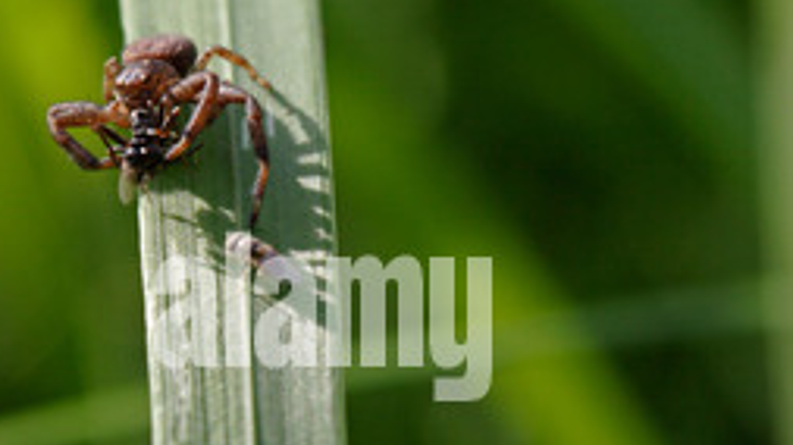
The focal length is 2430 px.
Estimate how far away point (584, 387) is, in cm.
14.0
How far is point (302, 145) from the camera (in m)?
0.10
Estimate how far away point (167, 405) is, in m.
0.10
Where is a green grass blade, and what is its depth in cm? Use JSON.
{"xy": [233, 418], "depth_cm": 9.9}
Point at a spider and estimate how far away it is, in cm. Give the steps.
Position in the image: (158, 111)
Opposite edges: (48, 123), (271, 89)
Apparent size = sqrt((271 - 48)^2 + (123 - 89)^2) = 226 px
Physical size: about 1.0 cm
Depth = focal length * physical size / apparent size = 2430 * 1.0 / 226 = 10.8 cm
